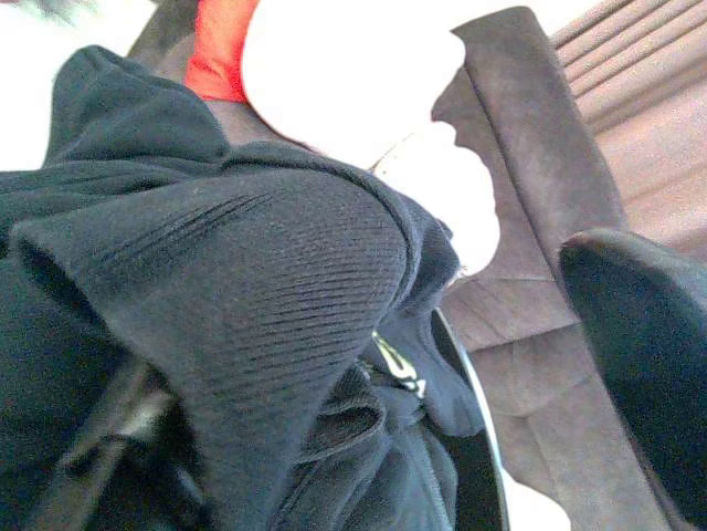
Q: Tell me how far into the scene pixel (271, 112) sits, measured from the camera.
a) 72.8 centimeters b) 38.2 centimeters
A: a
Q: What's the distance to pixel (485, 310) from the camera position?
a) 95.9 centimeters b) 48.6 centimeters
A: a
Q: How far does pixel (669, 358) lie from the point of view of this shot?
a) 6.8 centimeters b) 3.6 centimeters c) 1.9 centimeters
A: a
